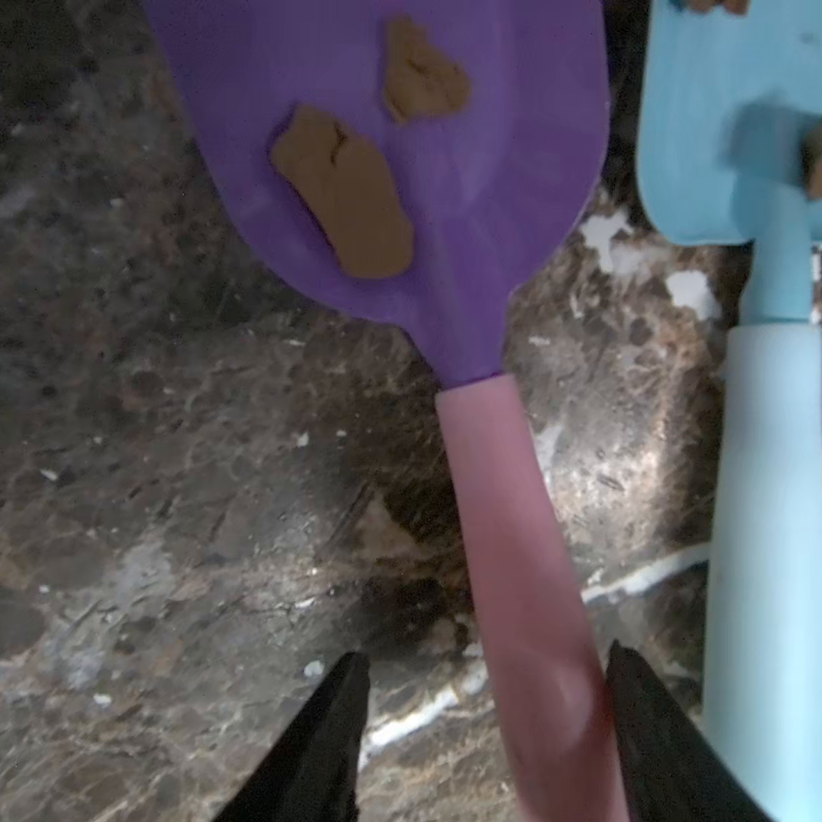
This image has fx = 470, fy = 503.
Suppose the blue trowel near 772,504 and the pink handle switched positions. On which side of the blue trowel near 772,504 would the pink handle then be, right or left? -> Right.
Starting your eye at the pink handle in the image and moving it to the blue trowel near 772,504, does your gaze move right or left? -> Right.
